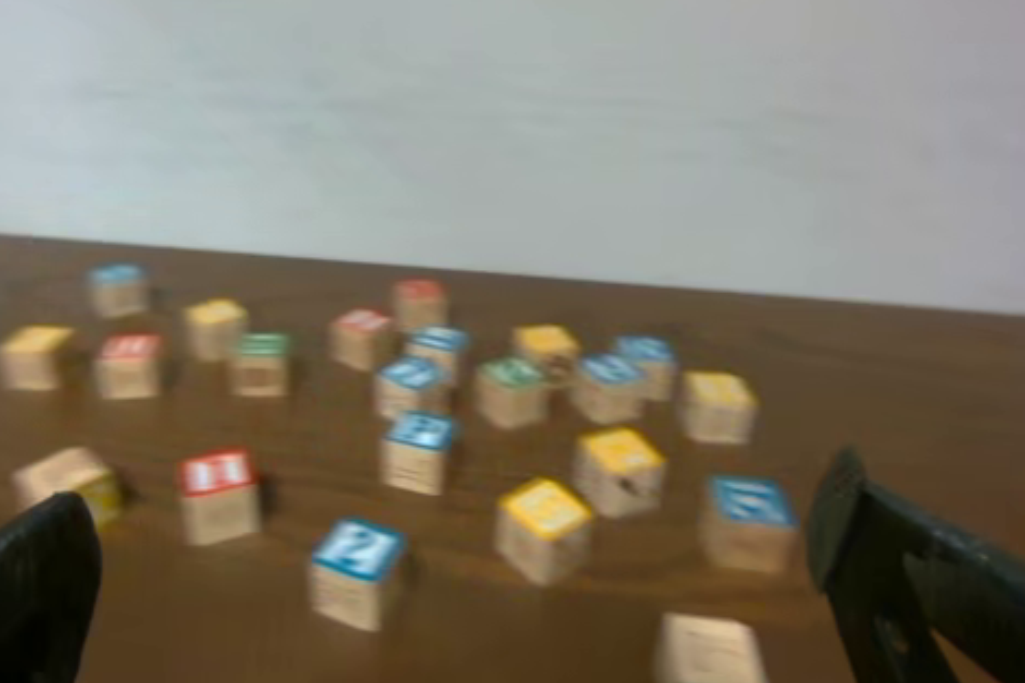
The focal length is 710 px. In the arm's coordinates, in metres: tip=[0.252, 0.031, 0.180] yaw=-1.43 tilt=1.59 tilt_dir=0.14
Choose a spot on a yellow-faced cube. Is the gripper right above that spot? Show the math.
Yellow-faced cube: pixel (546, 518)
Where the gripper would land: below the picture
Offset right in the picture ≈ 0.046 m
Offset up in the picture ≈ 0.177 m
Picture right, in the arm's axes = (cos(yaw), sin(yaw)) = (cos(-1.43), sin(-1.43)) = (0.140, -0.990)
Picture up, in the arm's axes = (-sin(yaw), cos(yaw)) = (0.990, 0.140)
Move = offset right × picture right + offset up × picture up = 0.046 × (0.140, -0.990) + 0.177 × (0.990, 0.140) = (0.182, -0.021) m
New position = tip + move = (0.252, 0.031) + (0.182, -0.021) = (0.434, 0.010) m
Length of the move = √(0.182² + (-0.021)²) = 0.183 m
Lined up (within 0.02 m)? 0.183 ≥ 0.02, so no
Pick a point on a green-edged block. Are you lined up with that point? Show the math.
Green-edged block: pixel (264, 343)
Where the gripper would land: below the picture
Offset right in the picture ≈ -0.115 m
Offset up in the picture ≈ 0.327 m
Picture right, in the arm's axes = (cos(yaw), sin(yaw)) = (cos(-1.43), sin(-1.43)) = (0.140, -0.990)
Picture up, in the arm's axes = (-sin(yaw), cos(yaw)) = (0.990, 0.140)
Move = offset right × picture right + offset up × picture up = -0.115 × (0.140, -0.990) + 0.327 × (0.990, 0.140) = (0.308, 0.160) m
New position = tip + move = (0.252, 0.031) + (0.308, 0.160) = (0.560, 0.191) m
Length of the move = √(0.308² + 0.160²) = 0.347 m
Lined up (within 0.02 m)? 0.347 ≥ 0.02, so no
